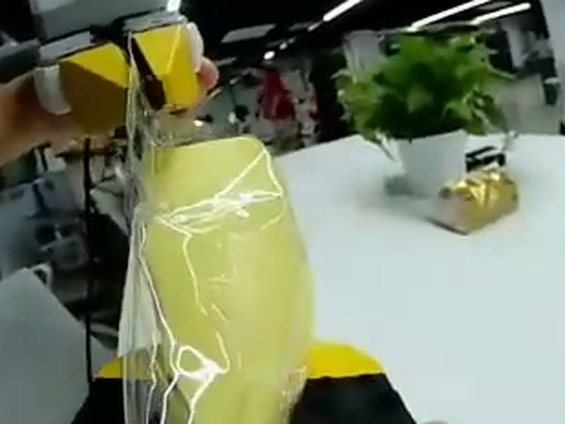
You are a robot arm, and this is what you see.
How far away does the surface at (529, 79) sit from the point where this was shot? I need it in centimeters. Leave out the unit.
399
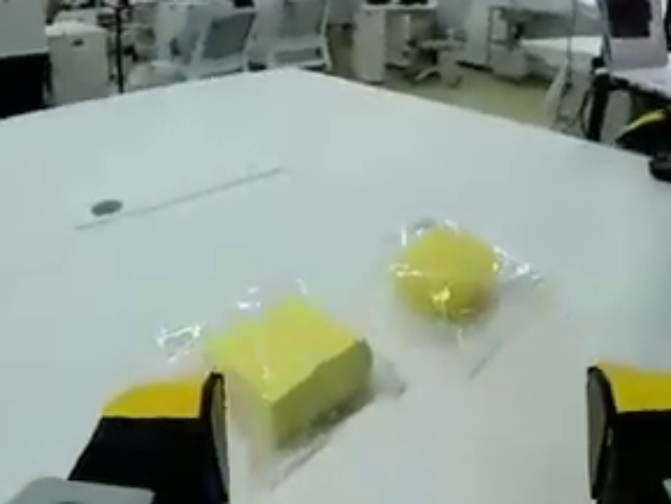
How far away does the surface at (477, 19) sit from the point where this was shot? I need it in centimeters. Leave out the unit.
443
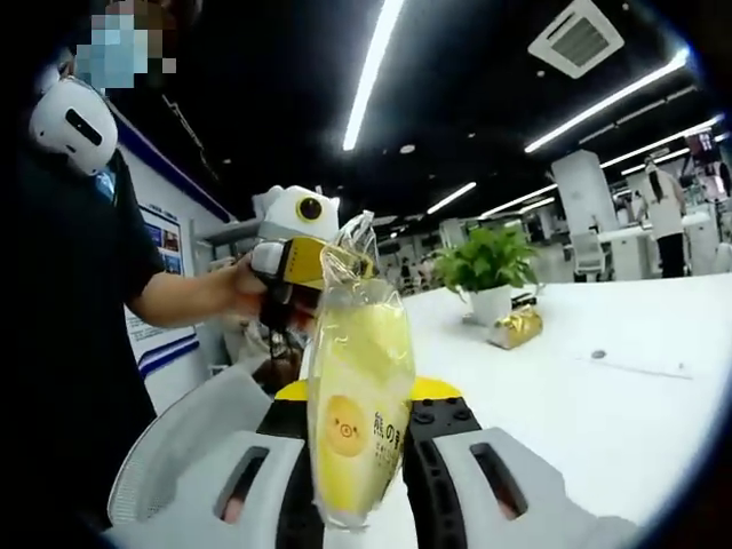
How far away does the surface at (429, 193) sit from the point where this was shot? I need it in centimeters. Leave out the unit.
499
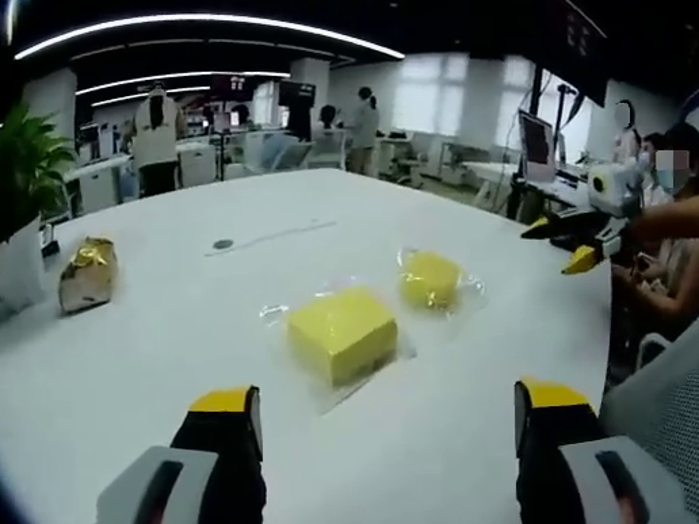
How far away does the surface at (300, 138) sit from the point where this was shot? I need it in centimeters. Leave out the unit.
229
